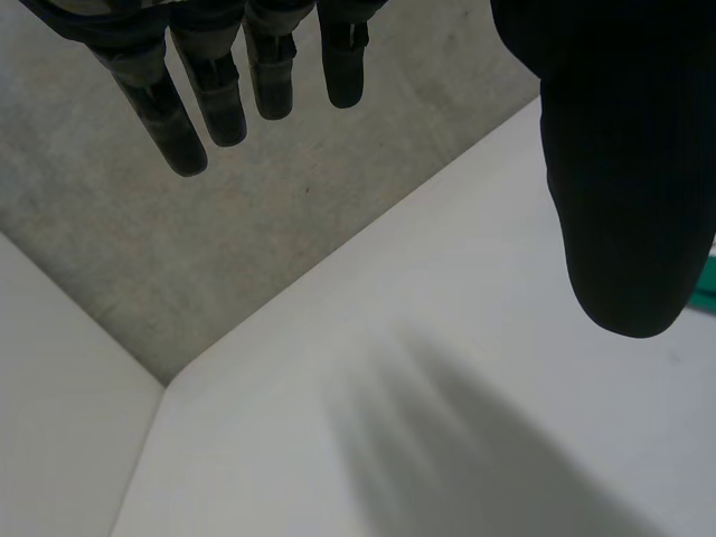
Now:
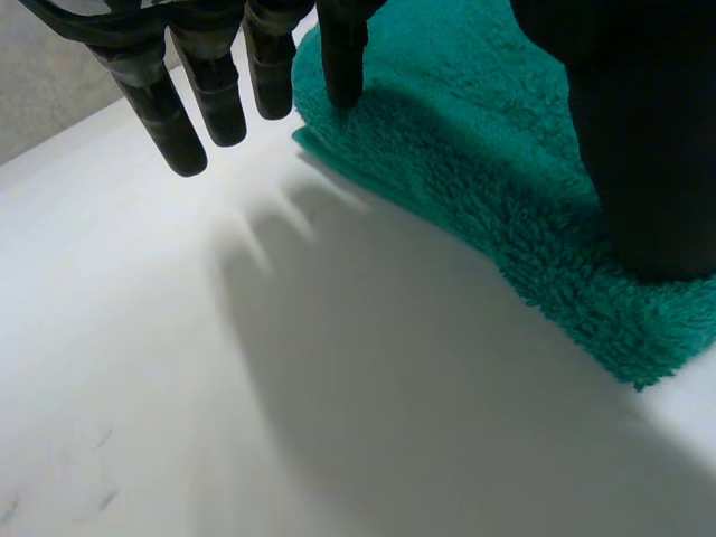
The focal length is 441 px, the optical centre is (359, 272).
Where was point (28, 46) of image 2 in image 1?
[260, 232]
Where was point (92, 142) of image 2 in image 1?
[319, 300]
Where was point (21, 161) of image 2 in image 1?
[253, 323]
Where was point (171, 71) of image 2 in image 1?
[363, 230]
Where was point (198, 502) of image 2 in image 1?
out of view
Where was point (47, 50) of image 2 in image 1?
[272, 232]
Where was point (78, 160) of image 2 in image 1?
[316, 317]
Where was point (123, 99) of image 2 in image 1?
[327, 259]
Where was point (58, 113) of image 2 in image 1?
[277, 279]
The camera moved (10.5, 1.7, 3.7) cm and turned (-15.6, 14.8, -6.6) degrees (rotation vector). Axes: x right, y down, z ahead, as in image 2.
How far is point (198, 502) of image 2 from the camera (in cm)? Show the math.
In image 1: out of view, so can't triangulate
Depth ~ 11.8 cm
